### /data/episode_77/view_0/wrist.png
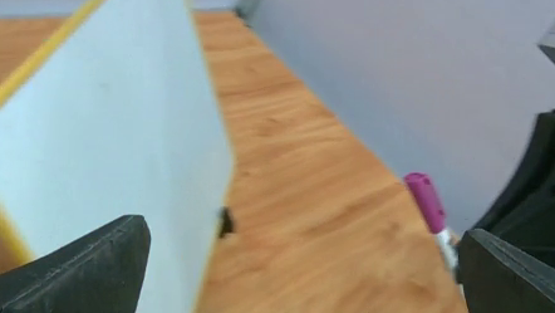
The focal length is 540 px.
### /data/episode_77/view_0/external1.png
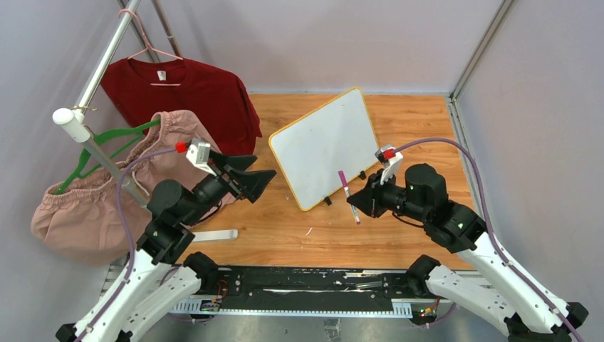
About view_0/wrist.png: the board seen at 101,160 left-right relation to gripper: Left.
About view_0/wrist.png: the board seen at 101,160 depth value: 14 in.
